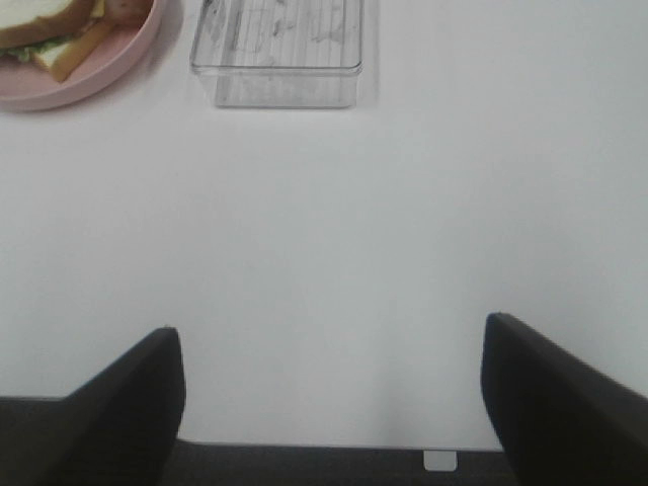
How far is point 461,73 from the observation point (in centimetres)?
43.5

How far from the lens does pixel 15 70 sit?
45.0 centimetres

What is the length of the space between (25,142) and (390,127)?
0.30m

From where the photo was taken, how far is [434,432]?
30.8 centimetres

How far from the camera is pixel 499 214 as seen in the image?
374mm

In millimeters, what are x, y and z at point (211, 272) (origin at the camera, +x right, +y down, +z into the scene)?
(-81, 34, 362)

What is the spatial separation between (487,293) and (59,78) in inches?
15.42

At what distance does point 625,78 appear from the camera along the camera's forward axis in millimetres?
426

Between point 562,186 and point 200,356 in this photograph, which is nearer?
point 200,356

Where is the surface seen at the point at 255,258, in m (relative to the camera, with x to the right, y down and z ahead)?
(-0.049, 0.025, 0.366)

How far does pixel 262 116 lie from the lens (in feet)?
1.39

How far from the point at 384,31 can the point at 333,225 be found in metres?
0.20

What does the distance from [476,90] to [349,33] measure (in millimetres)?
125

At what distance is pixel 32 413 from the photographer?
325 millimetres

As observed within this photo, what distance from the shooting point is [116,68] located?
426 mm

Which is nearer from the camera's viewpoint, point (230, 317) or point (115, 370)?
point (115, 370)

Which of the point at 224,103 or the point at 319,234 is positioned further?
the point at 224,103

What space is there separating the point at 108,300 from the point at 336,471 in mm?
191

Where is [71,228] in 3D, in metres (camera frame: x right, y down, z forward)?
(-0.190, 0.003, 0.383)

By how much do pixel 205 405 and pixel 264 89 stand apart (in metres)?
0.24

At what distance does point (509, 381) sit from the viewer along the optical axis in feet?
0.34

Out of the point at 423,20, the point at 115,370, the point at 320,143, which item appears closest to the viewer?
the point at 115,370

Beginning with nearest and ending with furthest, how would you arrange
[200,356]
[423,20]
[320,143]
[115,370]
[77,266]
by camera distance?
[115,370] < [200,356] < [77,266] < [320,143] < [423,20]
